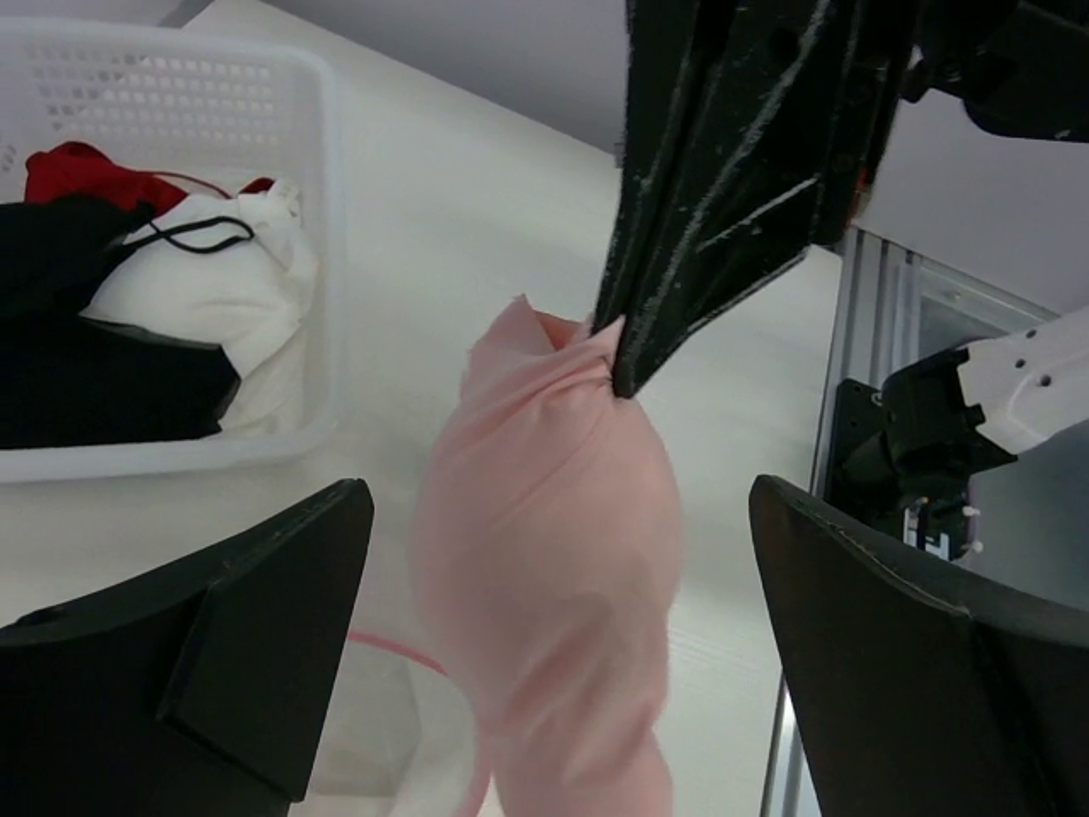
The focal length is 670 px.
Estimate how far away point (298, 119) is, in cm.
53.6
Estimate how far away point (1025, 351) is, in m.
0.414
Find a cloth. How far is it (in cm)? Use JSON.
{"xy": [70, 169], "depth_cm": 46.0}
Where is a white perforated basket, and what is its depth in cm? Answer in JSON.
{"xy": [228, 111], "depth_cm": 54.0}
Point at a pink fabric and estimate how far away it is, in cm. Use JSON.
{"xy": [547, 543], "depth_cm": 15.6}
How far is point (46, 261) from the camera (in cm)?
37.9
